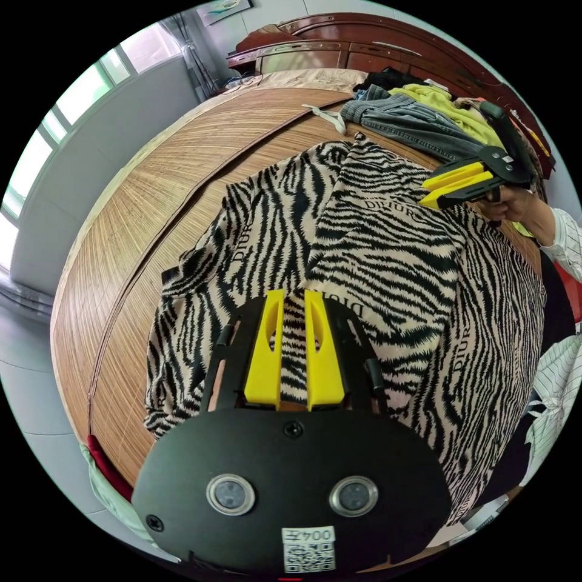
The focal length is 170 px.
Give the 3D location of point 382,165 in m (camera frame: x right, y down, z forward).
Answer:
(0.168, -0.250, 0.239)

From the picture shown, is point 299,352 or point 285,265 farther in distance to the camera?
point 285,265

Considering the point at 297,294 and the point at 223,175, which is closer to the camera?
the point at 297,294

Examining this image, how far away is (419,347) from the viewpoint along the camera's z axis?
16.1cm

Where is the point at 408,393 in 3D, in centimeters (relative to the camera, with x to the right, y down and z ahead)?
(12.7, 10.4, 14.6)

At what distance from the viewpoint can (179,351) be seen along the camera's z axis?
0.685ft

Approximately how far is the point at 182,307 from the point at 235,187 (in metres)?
0.216

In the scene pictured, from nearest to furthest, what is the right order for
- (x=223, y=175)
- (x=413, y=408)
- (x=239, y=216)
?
(x=413, y=408)
(x=239, y=216)
(x=223, y=175)

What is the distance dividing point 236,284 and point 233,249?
0.184ft

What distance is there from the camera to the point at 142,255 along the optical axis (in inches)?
10.55

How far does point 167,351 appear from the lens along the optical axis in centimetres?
20.9

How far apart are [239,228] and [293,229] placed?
84 mm

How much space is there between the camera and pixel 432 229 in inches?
7.77

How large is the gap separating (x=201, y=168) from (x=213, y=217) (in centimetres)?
19.4

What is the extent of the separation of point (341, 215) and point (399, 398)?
24.4 centimetres

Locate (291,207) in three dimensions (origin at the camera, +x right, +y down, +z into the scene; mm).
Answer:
(-4, -137, 239)

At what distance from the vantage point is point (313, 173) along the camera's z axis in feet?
0.853

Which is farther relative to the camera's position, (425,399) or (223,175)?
(223,175)

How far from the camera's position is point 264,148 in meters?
0.302

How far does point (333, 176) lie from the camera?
0.251 metres

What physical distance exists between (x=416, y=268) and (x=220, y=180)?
0.384 metres

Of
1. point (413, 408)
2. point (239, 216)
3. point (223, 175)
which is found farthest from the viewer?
point (223, 175)

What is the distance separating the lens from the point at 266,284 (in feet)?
0.722
